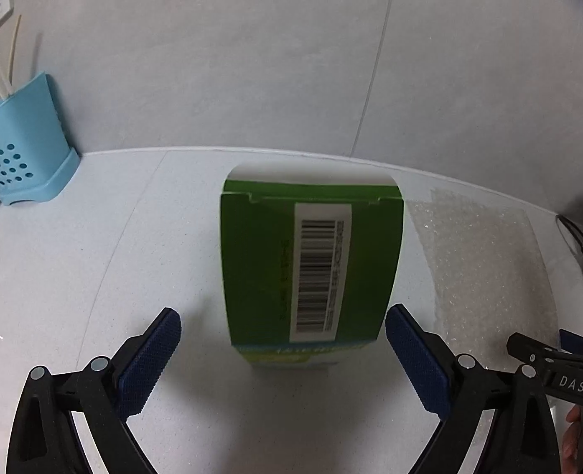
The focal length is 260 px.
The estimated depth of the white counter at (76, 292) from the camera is 14 centimetres.
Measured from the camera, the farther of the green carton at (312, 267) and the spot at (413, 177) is the spot at (413, 177).
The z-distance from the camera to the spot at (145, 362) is 7 centimetres.
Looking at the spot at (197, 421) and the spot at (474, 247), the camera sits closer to the spot at (197, 421).
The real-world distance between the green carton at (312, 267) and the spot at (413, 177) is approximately 23 centimetres.
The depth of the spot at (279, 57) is 17 centimetres.
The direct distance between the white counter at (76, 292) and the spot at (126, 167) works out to 14 centimetres.
